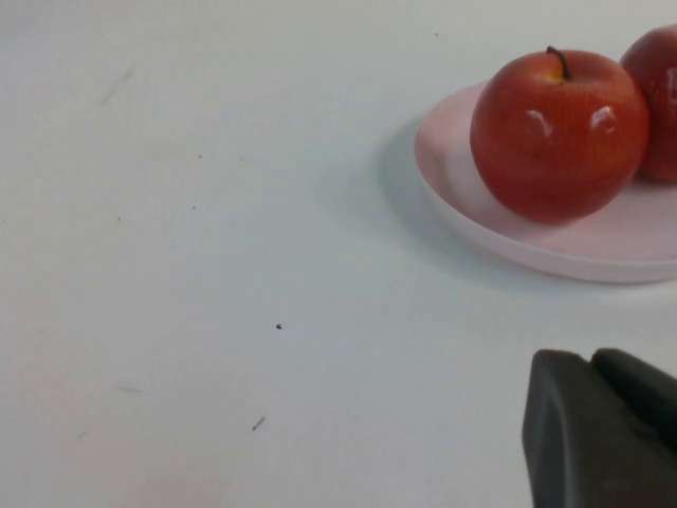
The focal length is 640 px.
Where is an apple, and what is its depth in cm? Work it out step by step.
Location: (561, 121)
Endpoints: (498, 72), (618, 192)
Apparent size = √((618 − 498)² + (192 − 72)²) = 170 px
Actual size ≈ 7.9 cm
Depth = focal length × actual size ÷ apparent size = 640 × 7.9 ÷ 170 = 29.7 cm
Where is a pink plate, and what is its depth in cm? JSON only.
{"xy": [626, 242], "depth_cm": 31.7}
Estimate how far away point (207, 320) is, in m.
0.290
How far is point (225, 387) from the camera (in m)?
0.262
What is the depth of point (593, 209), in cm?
30.9
